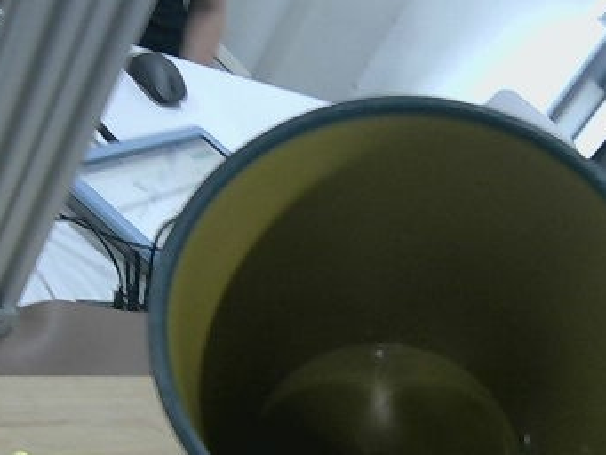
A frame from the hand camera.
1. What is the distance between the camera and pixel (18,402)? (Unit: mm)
495 mm
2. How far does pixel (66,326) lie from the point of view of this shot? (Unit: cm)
58.2 cm
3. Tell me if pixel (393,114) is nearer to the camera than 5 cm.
no
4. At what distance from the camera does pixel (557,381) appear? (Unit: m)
0.149 m
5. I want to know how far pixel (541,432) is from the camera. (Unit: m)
0.158 m
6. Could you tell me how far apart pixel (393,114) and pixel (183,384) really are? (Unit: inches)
2.0 in
